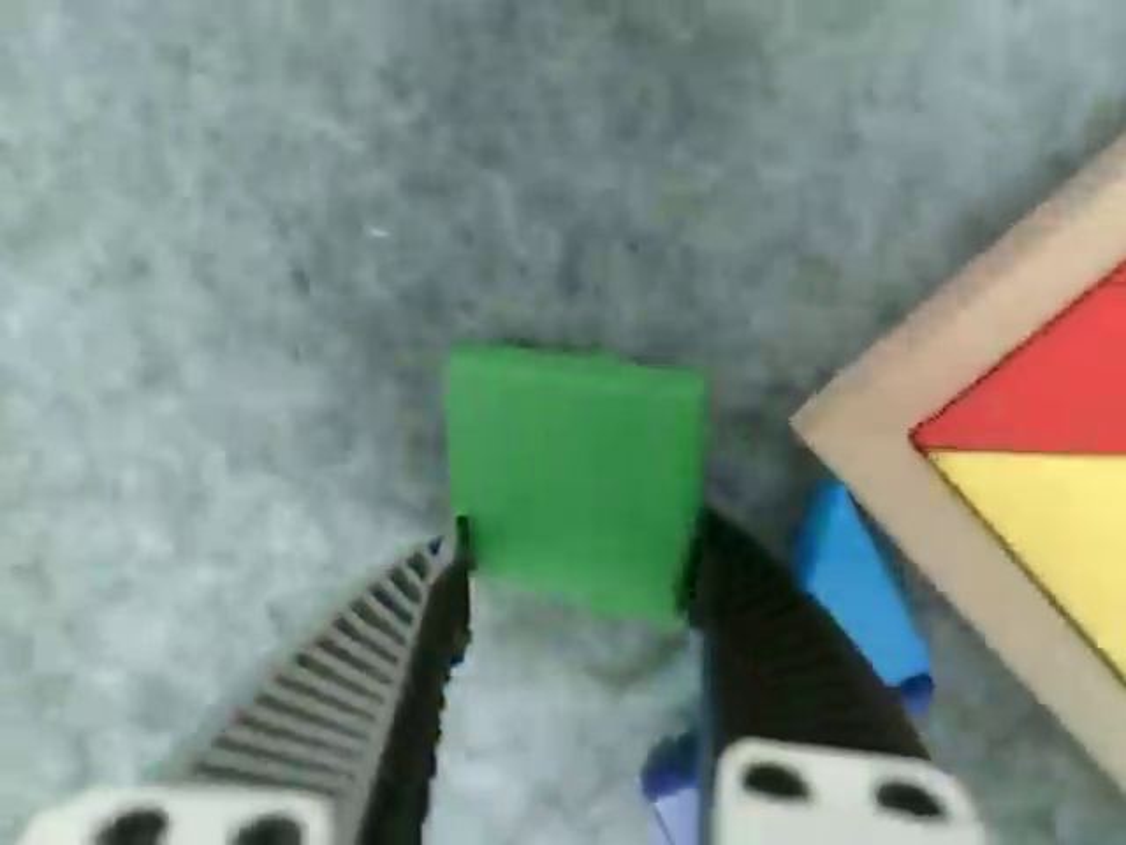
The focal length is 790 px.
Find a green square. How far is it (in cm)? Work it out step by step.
Pixel: (577, 460)
Opposite edges: (449, 472), (701, 495)
Apparent size = √((701 − 449)² + (495 − 472)²) = 253 px
Real size ≈ 3.5 cm
Distance from the camera = focal length × real size ÷ apparent size = 790 × 3.5 ÷ 253 = 10.9 cm
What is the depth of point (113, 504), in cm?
12.6
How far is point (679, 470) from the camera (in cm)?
10.2
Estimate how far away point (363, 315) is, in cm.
11.6
